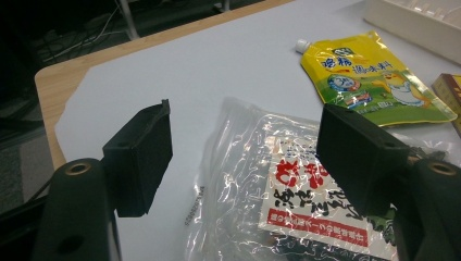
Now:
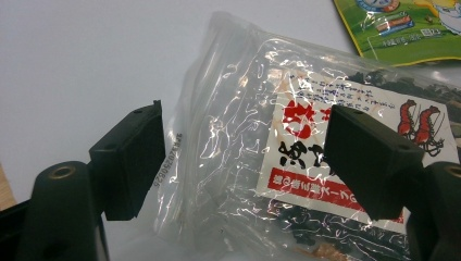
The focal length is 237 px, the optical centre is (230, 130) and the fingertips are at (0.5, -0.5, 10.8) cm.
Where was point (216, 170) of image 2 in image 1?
[229, 211]
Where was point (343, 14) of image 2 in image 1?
[320, 93]
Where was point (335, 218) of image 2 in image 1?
[316, 243]
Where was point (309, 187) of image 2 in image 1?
[296, 221]
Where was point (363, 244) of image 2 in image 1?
out of view
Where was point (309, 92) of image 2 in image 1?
[294, 153]
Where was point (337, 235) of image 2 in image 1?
[318, 256]
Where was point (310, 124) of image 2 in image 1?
[296, 176]
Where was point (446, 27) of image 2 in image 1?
[397, 100]
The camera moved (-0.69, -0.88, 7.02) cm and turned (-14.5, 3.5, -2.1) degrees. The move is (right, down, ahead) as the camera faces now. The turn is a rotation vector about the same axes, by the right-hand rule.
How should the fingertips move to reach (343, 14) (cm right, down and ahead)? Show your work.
In image 1: (320, 93)
Lens distortion: small
Corrected for the turn = (320, 93) rotated by (14.5, -3.5, 2.1) degrees = (312, 33)
Disparity in x = 312 - 343 = -31 px
Pixels from centre = 312 - 230 = 82 px
Depth = (focal length * move right - pixels from centre * move ahead) / disparity = (237 * (-0.69) - 82 * 7.02) / (-31) = (-163.53 - 575.64) / (-31) = -739.17 / (-31) = 23.8 cm
Right of the camera = (x - centre x) * depth / focal length = (343 - 230) * 23.8 / 237 = 11.3 cm
Down from the camera = (y - centre y) * depth / focal length = (14 - 130) * 23.8 / 237 = -11.6 cm
From the fingertips = (right, down, depth) - fingertips = (11.3, -11.6, 23.8) - (0.5, -0.5, 10.8) = (10.8, -11.1, 13.0) cm
Between the fingers? no
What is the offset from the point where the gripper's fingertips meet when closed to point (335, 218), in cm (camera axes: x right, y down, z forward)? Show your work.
In image 1: (316, 243)
Lens distortion: small
Corrected for the turn = (316, 243) rotated by (14.5, -3.5, 2.1) degrees = (291, 177)
Disparity in x = 291 - 335 = -44 px
Pixels from centre = 291 - 230 = 61 px
Depth = (focal length * move right - pixels from centre * move ahead) / disparity = (237 * (-0.69) - 61 * 7.02) / (-44) = (-163.53 - 428.22) / (-44) = -591.75 / (-44) = 13.4 cm
Right of the camera = (x - centre x) * depth / focal length = (335 - 230) * 13.4 / 237 = 5.9 cm
Down from the camera = (y - centre y) * depth / focal length = (218 - 130) * 13.4 / 237 = 5.0 cm
From the fingertips = (right, down, depth) - fingertips = (5.9, 5.0, 13.4) - (0.5, -0.5, 10.8) = (5.4, 5.5, 2.6) cm
Between the fingers? no
